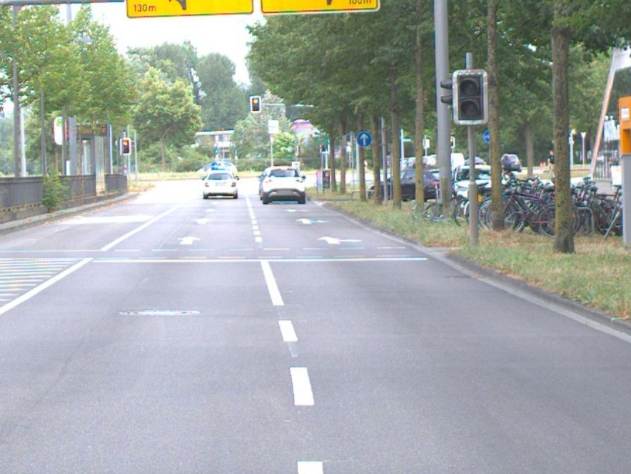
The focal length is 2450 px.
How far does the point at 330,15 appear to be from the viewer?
6778cm

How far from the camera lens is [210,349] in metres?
20.3

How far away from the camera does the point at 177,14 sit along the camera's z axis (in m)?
61.4

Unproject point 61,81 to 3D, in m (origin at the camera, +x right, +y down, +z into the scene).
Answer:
(-7.93, -4.82, 76.31)

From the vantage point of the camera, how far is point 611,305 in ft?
81.6

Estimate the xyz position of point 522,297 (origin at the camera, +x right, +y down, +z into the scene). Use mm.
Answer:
(2408, 703, 28577)

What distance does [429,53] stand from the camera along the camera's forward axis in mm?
67198

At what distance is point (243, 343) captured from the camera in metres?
21.1

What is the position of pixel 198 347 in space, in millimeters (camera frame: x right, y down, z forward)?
(-989, 930, 20729)

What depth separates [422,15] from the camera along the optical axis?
67606 millimetres

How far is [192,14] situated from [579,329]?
129ft

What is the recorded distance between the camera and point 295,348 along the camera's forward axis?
2057cm

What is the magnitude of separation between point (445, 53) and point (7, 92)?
12017mm

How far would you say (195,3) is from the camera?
6140cm
